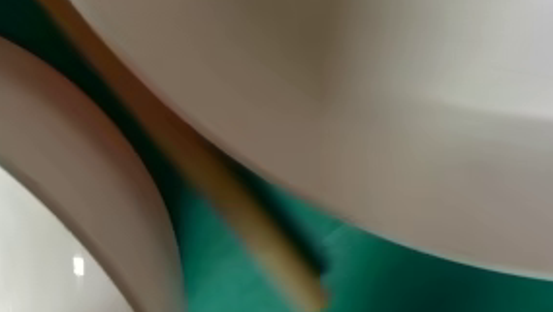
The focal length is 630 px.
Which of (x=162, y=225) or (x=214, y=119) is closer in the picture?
(x=214, y=119)

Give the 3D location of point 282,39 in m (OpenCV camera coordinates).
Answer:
(0.001, -0.017, 0.095)

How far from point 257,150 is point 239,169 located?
0.085 feet

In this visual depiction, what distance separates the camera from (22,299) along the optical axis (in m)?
0.123

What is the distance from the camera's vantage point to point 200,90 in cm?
8.7

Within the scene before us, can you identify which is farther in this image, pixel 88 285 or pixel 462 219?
pixel 88 285

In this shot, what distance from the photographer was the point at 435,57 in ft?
0.328

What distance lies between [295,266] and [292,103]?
0.132 ft

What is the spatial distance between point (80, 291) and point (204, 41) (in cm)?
6.2

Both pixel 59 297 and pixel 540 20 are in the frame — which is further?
pixel 59 297

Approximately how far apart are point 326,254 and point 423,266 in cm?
1.8

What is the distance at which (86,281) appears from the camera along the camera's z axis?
0.121 metres

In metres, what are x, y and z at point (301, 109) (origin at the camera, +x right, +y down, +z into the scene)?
(0.003, -0.007, 0.094)

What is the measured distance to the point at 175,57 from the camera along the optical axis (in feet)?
0.281

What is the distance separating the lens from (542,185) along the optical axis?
101 millimetres

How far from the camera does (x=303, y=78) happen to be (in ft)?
0.314

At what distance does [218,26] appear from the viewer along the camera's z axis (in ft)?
0.298

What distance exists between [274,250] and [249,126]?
38 mm

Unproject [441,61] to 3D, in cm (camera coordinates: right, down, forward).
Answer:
(2.5, -1.4, 10.0)

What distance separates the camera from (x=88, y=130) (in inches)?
3.85
